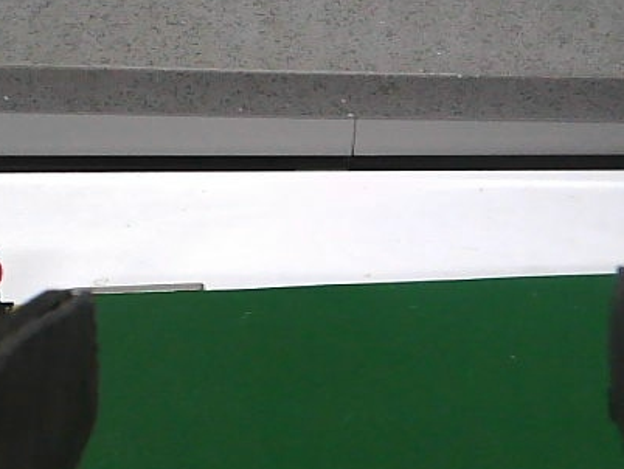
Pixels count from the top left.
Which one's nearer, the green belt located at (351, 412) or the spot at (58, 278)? That's the green belt located at (351, 412).
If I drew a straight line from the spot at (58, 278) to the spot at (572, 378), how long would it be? Best guess: 0.334 meters.
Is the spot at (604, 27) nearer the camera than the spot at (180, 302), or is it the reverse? The spot at (180, 302) is nearer the lens.
